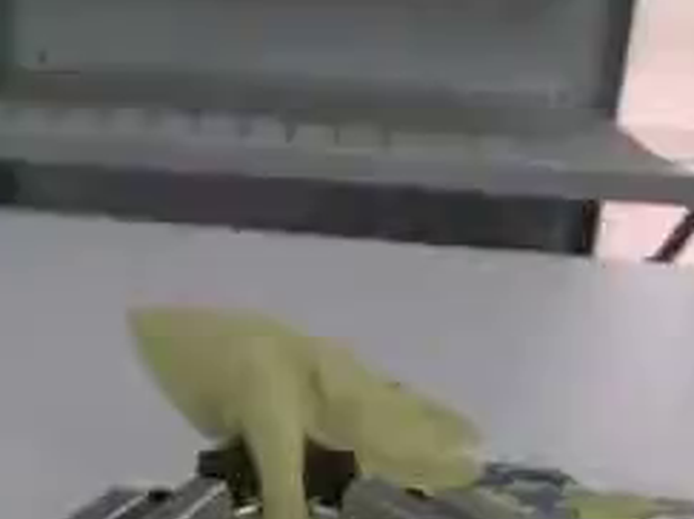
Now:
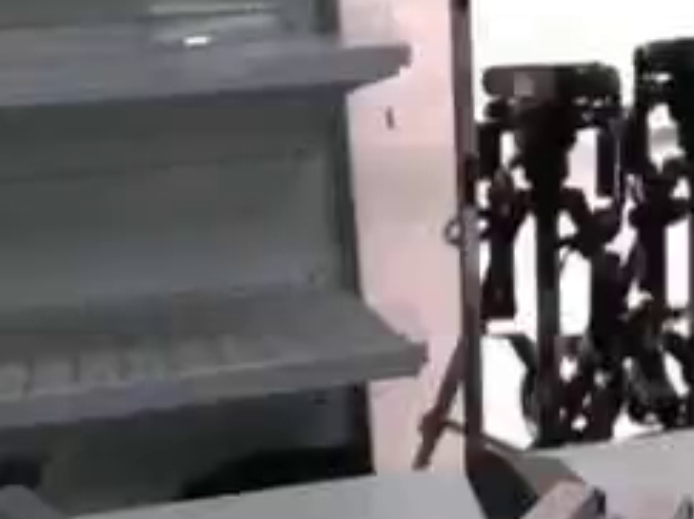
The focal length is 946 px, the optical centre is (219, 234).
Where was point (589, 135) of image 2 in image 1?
out of view
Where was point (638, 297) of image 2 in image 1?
out of view
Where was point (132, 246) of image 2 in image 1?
[391, 30]
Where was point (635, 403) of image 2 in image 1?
out of view
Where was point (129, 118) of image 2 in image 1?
out of view
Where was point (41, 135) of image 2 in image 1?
out of view
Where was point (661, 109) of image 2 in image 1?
out of view
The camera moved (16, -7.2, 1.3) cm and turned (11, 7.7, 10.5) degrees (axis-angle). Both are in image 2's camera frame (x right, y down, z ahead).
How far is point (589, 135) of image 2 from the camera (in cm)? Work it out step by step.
Same point in image 1: out of view, so can't triangulate
Estimated depth ≈ 139.5 cm
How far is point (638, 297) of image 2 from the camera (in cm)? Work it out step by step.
Same point in image 1: out of view, so can't triangulate
Estimated depth ≈ 133.9 cm
